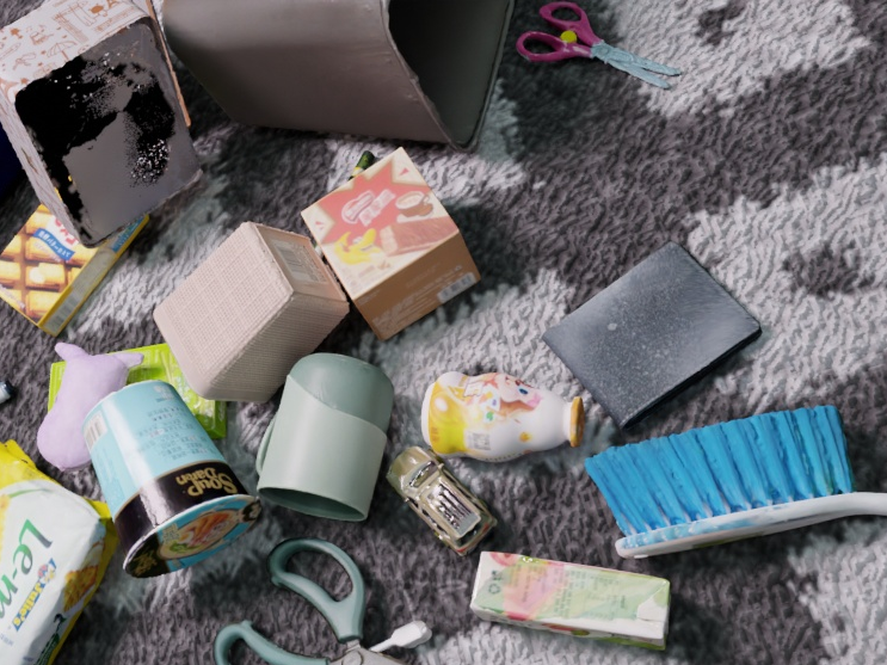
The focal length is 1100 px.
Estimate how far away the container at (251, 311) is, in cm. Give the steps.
Endpoints: (316, 251), (186, 381)
Physical size ≈ 13.9 cm
Apparent size = sqrt((316 - 186)^2 + (381 - 251)^2) = 184 px
Depth = focal length * physical size / apparent size = 1100 * 13.9 / 184 = 83.1 cm
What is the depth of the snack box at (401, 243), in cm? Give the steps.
Endpoints: (355, 173), (440, 306)
Physical size ≈ 12.1 cm
Apparent size = sqrt((440 - 355)^2 + (306 - 173)^2) = 158 px
Depth = focal length * physical size / apparent size = 1100 * 12.1 / 158 = 84.2 cm
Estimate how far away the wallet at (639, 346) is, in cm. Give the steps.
Endpoints: (584, 388), (723, 286)
Physical size ≈ 12.2 cm
Apparent size = sqrt((723 - 584)^2 + (388 - 286)^2) = 172 px
Depth = focal length * physical size / apparent size = 1100 * 12.2 / 172 = 78.0 cm
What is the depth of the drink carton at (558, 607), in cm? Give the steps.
Endpoints: (473, 582), (669, 613)
Physical size ≈ 13.0 cm
Apparent size = sqrt((669 - 473)^2 + (613 - 582)^2) = 198 px
Depth = focal length * physical size / apparent size = 1100 * 13.0 / 198 = 72.2 cm
